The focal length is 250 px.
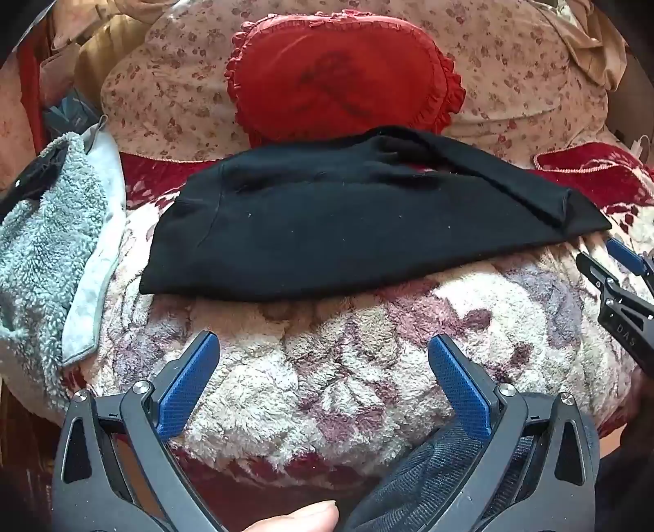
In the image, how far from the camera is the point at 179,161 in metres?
0.405

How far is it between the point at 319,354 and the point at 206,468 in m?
0.146

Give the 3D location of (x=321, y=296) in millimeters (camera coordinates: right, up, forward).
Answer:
(-2, -20, 176)

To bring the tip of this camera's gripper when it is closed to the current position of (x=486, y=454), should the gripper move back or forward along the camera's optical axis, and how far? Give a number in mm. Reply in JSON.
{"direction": "back", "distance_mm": 92}

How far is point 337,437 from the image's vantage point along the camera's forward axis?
13.7cm

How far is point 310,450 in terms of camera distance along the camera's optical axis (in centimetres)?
13.9

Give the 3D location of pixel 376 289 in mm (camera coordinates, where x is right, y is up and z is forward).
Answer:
(38, -15, 177)

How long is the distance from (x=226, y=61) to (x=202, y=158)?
25.8 centimetres

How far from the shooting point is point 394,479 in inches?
4.00

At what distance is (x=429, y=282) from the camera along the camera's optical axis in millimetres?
176

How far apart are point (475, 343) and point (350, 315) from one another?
91mm

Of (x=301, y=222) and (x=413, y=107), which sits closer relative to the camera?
(x=301, y=222)

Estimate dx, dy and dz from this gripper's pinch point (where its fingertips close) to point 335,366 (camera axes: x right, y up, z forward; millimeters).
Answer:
(8, -29, 23)

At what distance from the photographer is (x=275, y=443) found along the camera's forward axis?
140 millimetres

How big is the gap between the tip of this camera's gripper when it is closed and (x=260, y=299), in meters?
0.058

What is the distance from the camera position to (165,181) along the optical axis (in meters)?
0.377

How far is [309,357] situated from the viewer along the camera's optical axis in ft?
0.518

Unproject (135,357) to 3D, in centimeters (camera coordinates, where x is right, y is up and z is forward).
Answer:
(-16.2, -7.6, 16.2)

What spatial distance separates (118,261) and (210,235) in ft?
0.524

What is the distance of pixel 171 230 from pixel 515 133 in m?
0.663

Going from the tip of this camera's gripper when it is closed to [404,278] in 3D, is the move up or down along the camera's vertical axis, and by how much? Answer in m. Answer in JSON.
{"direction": "up", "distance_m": 0.027}

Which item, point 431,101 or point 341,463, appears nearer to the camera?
point 341,463

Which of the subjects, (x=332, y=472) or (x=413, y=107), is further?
(x=413, y=107)

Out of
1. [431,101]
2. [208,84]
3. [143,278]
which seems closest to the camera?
[143,278]

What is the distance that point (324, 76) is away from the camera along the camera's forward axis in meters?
0.314

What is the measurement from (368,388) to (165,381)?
0.119 m

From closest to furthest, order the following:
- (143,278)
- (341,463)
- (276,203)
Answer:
(341,463) < (143,278) < (276,203)
